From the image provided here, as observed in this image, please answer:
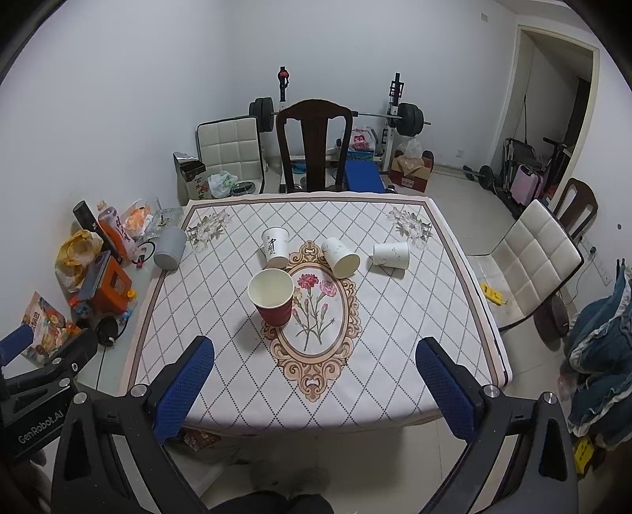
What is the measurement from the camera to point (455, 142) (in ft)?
7.22

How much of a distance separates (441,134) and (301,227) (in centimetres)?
246.3

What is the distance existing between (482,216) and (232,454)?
2.64 metres

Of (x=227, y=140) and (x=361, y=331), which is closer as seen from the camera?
(x=361, y=331)

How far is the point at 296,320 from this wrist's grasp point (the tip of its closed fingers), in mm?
398

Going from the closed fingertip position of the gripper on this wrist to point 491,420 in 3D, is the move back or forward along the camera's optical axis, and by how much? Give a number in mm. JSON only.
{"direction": "back", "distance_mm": 76}

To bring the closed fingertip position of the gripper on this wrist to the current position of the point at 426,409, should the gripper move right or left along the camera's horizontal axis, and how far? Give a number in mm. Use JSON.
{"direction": "right", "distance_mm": 221}

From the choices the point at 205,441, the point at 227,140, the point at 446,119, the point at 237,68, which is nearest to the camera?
the point at 205,441

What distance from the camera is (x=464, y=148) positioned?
2.23 meters

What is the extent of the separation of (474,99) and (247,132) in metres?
2.42

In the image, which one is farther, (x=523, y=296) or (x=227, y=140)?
(x=227, y=140)

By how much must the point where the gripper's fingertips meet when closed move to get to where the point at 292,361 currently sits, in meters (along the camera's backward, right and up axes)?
(-0.329, -0.044, -0.148)

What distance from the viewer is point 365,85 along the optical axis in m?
1.78

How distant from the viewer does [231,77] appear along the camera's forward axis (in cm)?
162.8

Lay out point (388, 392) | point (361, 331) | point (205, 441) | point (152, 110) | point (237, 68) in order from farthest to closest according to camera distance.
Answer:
1. point (237, 68)
2. point (152, 110)
3. point (205, 441)
4. point (361, 331)
5. point (388, 392)

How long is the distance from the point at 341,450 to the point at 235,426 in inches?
30.02

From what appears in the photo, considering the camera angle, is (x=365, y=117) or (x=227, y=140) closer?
(x=227, y=140)

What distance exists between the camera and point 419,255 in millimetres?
642

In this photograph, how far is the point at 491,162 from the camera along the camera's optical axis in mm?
2258

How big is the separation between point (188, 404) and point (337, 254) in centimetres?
49.1

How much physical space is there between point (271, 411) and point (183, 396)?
1.231 feet

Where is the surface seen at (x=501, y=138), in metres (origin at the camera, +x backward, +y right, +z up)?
(-1.978, 2.282, 1.578)

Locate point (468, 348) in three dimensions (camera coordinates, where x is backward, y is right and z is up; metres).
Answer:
(-0.460, 0.356, -0.185)

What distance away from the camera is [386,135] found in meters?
2.02

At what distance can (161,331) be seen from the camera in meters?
0.49

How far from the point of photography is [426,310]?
529 millimetres

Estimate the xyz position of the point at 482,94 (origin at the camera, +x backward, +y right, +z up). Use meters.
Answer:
(-1.652, 1.835, 1.906)
